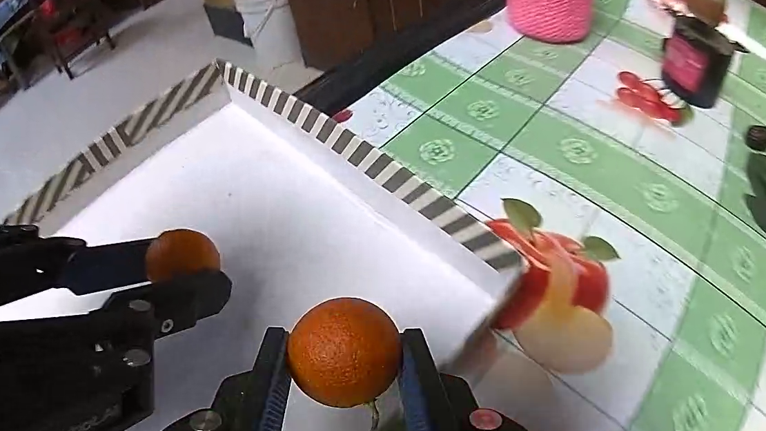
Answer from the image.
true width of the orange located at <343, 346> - 1.2 in
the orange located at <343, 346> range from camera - 4.1 in
